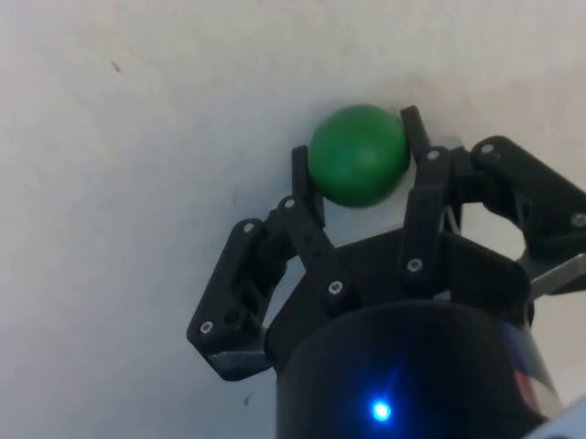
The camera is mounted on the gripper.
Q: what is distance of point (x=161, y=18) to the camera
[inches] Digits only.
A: 9.1
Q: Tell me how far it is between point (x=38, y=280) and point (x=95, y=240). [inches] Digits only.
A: 1.9
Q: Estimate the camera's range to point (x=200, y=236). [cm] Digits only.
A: 30.5
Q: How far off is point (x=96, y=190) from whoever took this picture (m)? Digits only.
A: 0.285
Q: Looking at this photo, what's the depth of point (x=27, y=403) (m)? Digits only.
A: 0.396
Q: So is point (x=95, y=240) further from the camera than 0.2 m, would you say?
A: Yes
